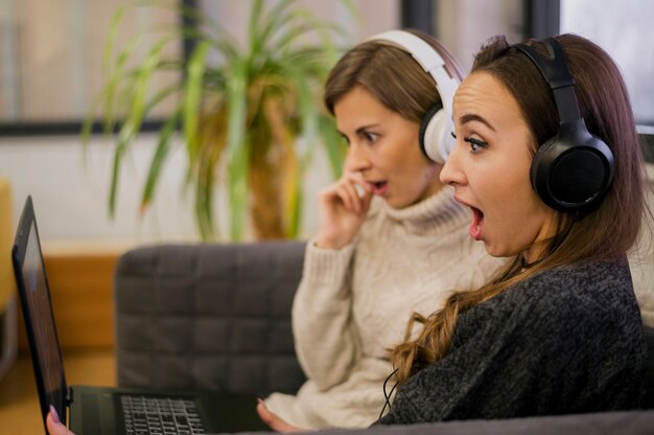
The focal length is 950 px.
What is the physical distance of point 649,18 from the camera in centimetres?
197

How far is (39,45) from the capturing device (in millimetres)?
4270

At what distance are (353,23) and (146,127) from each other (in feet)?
3.45

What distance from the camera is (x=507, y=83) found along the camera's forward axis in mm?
1025

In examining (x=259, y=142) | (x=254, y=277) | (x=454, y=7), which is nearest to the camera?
(x=254, y=277)

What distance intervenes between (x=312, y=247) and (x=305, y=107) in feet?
2.67

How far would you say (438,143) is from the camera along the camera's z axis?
1365 mm

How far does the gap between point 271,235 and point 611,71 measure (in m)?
1.74

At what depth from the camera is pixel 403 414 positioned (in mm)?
1021

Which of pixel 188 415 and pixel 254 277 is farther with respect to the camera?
pixel 254 277

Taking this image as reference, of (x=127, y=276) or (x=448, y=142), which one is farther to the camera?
(x=127, y=276)

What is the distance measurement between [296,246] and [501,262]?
532mm

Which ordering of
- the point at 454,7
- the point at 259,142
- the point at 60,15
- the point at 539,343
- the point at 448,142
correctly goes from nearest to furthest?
the point at 539,343, the point at 448,142, the point at 259,142, the point at 454,7, the point at 60,15

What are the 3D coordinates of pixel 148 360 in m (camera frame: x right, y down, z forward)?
(-0.34, 0.27, 1.81)

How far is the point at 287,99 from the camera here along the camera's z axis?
2.63m

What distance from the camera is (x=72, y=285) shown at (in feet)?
9.80

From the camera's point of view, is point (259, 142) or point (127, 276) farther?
point (259, 142)

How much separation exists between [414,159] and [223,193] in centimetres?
281

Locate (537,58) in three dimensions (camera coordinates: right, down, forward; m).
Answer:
(0.22, -0.17, 1.00)

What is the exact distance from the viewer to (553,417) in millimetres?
818

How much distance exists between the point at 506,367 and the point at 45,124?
12.1ft

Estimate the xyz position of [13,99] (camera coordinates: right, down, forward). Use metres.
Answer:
(-1.41, -0.53, 4.27)

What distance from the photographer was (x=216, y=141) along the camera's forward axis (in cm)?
268
